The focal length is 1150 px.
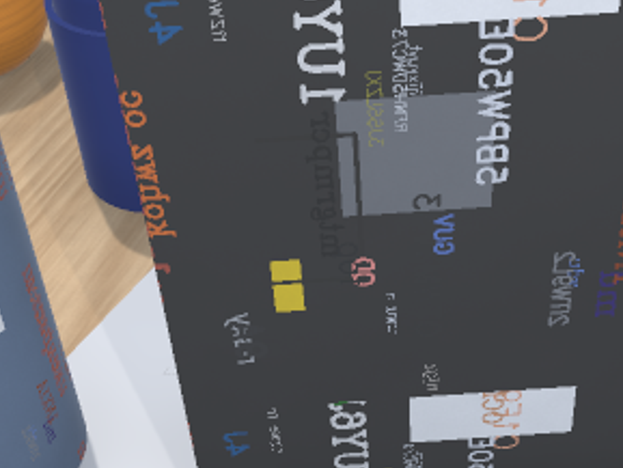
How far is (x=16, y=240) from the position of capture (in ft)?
1.081

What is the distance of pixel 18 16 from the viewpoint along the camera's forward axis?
1.852 feet

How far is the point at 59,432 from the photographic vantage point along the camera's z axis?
370 millimetres

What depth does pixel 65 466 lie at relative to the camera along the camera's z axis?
37.9 cm

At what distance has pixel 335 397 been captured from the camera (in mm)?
326

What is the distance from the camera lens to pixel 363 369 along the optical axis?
1.046 ft
